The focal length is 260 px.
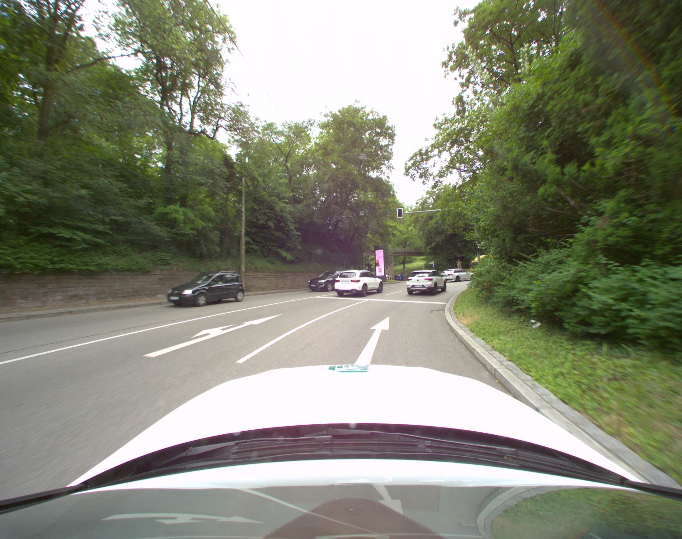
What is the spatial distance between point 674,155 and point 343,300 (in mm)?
11729

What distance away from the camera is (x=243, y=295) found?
1348cm

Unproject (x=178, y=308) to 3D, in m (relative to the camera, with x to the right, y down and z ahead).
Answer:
(-6.86, 1.64, 10.47)

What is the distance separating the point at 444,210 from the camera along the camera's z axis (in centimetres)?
1466

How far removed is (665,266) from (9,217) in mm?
17587

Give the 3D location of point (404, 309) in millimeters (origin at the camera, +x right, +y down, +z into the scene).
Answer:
(2402, 1664, 10454)

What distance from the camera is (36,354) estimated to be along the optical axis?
4442mm

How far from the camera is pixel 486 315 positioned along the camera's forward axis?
658 centimetres

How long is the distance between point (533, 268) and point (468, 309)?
3.26 metres

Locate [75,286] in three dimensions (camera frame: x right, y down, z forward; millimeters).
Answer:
(-12186, 812, 11501)

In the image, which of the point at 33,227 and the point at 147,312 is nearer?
the point at 147,312

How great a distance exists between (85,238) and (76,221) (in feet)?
3.31

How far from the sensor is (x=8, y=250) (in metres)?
9.69

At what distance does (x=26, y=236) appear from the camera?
10.9m

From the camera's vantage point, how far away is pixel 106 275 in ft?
41.5

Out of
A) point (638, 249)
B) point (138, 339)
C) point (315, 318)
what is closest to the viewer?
point (638, 249)

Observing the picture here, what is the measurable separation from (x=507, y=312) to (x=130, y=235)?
1851cm

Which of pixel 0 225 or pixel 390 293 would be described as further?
pixel 390 293

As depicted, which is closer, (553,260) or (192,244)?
(553,260)

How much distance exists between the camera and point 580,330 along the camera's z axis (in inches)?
155

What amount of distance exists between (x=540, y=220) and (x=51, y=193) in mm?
16901

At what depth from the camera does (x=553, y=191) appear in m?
4.34

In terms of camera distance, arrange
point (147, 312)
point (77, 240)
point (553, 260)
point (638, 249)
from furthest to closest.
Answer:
point (77, 240), point (147, 312), point (553, 260), point (638, 249)
